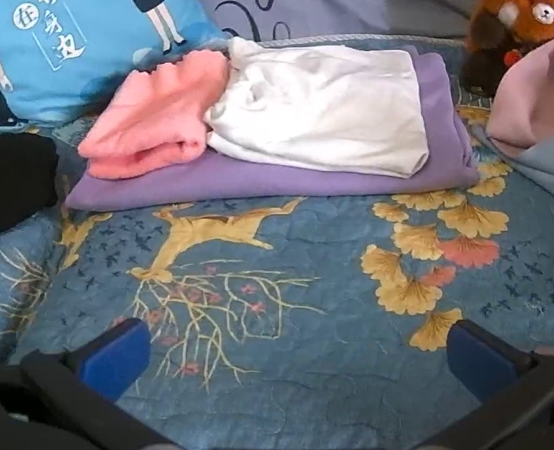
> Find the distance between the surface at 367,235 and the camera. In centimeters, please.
37.2cm
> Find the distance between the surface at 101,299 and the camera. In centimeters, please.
35.4cm
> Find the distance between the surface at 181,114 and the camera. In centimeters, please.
41.4cm
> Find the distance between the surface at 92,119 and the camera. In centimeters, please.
58.4cm
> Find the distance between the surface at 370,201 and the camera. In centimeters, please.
39.8cm
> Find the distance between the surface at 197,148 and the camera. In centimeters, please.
41.3cm
